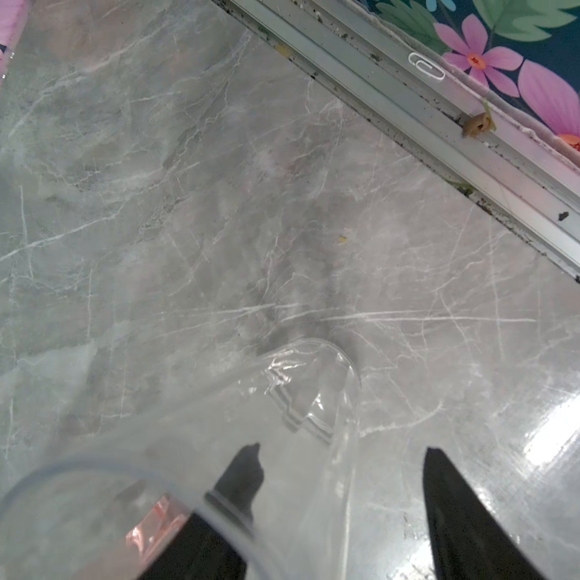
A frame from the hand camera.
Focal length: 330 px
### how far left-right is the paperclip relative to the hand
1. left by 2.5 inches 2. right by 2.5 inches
2

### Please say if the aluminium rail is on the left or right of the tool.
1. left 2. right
2

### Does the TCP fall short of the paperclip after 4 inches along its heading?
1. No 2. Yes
2

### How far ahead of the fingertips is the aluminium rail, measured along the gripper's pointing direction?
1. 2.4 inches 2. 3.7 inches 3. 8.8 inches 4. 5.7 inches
4

